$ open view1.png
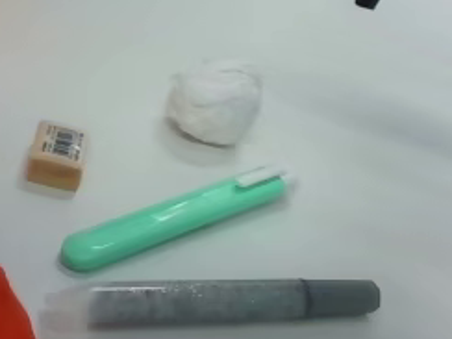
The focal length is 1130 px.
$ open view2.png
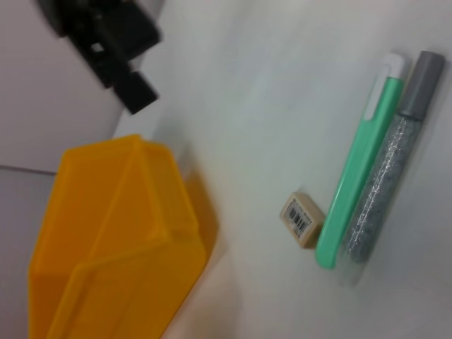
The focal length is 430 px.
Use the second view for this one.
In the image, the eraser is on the right.
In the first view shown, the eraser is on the left.
